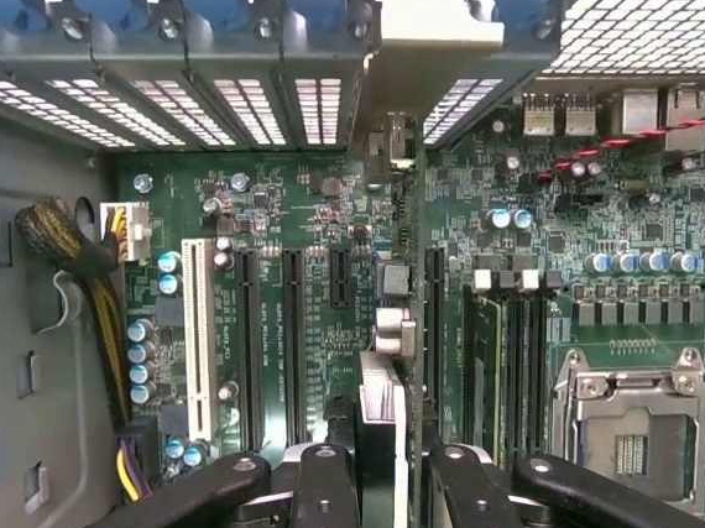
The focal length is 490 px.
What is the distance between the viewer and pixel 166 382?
0.704 ft

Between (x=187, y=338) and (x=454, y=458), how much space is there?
5.12 inches

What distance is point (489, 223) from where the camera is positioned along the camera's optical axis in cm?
21.9

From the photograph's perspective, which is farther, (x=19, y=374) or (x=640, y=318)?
(x=640, y=318)

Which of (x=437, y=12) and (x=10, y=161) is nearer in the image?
(x=437, y=12)

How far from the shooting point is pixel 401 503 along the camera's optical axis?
0.380 ft

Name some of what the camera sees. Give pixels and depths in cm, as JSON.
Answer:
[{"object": "cpu socket", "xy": [632, 430], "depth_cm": 22.3}, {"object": "green motherboard", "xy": [316, 218], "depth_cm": 21.6}, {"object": "gpu", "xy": [384, 398], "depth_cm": 12.4}]

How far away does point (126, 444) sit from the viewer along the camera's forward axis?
193 mm

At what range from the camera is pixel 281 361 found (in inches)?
8.54

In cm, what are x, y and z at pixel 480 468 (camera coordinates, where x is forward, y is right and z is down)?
(10.3, 2.7, 4.4)

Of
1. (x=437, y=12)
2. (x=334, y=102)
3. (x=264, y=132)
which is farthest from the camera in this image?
(x=264, y=132)

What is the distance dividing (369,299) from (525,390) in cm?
8.3

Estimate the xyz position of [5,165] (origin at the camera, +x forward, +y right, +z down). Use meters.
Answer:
(0.147, -0.105, -0.030)

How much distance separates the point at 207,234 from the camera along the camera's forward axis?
21.3 centimetres

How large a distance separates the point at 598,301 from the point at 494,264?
5.3cm

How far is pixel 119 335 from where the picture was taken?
204mm

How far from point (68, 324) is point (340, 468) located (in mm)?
133

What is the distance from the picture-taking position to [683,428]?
225 mm
